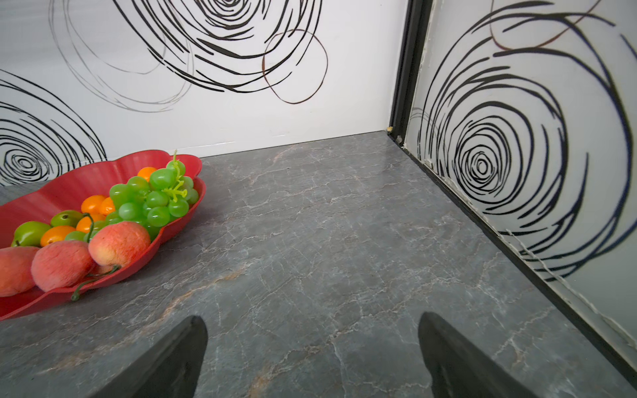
Between the surface at (247, 106) and the surface at (261, 217), the one that lies farther from the camera is the surface at (247, 106).
The estimated depth of the surface at (510, 326) from the camera is 18.2 centimeters.
Seen from the camera, the surface at (76, 290) lies at a depth of 17.7 centimeters.
The range from the camera to the surface at (181, 192) is 22.1 centimeters.
Of the surface at (350, 22) and the surface at (357, 314), the one sitting further away is the surface at (350, 22).
